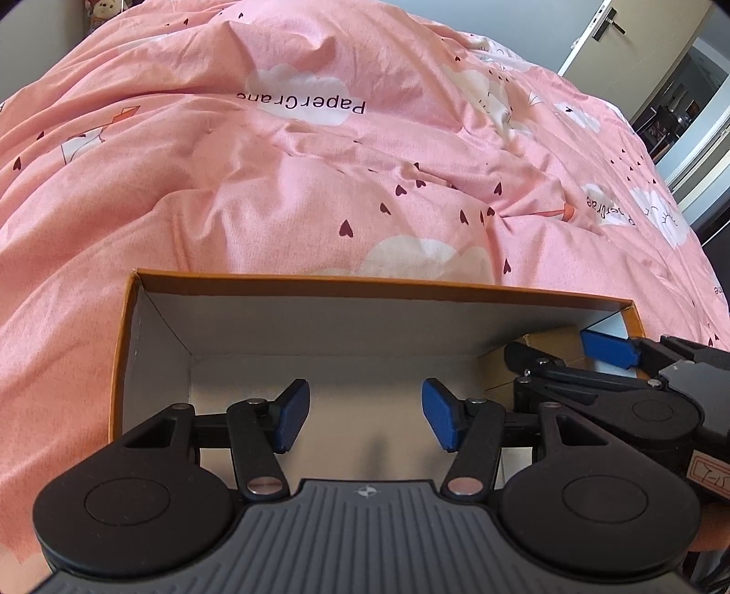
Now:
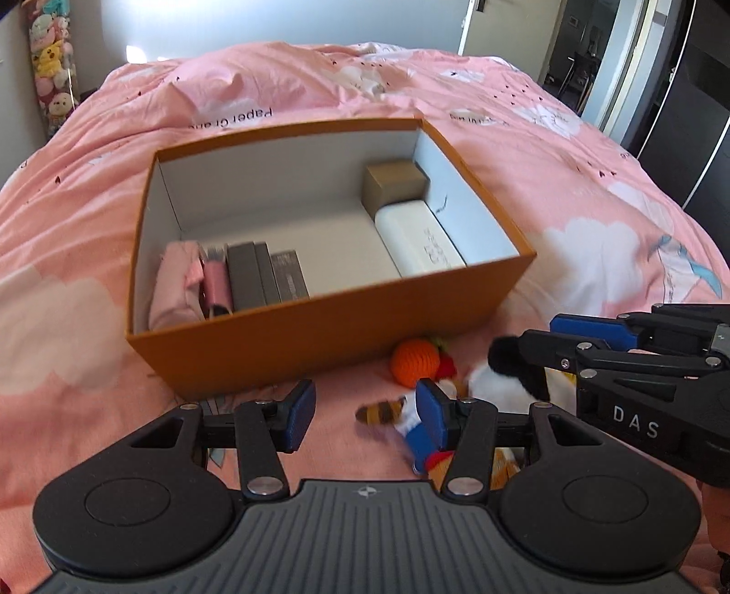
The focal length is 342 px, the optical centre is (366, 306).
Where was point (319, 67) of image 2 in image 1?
[440, 60]
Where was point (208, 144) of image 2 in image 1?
[270, 289]
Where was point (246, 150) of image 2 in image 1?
[353, 308]
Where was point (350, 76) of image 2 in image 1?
[474, 85]
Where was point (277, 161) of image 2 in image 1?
[403, 323]
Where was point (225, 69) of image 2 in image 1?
[314, 23]
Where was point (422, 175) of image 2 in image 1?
hidden
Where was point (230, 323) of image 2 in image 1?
out of view
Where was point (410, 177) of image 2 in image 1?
hidden
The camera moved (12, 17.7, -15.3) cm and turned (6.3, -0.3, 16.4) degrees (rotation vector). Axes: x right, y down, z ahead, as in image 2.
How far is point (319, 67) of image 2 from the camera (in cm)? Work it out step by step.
Match in image 1: (440, 60)
Lens distortion: too large to triangulate
Depth ~ 61.4 cm
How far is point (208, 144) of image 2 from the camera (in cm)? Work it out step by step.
Match in image 1: (270, 289)
Lens distortion: too large to triangulate
Depth ~ 28.3 cm
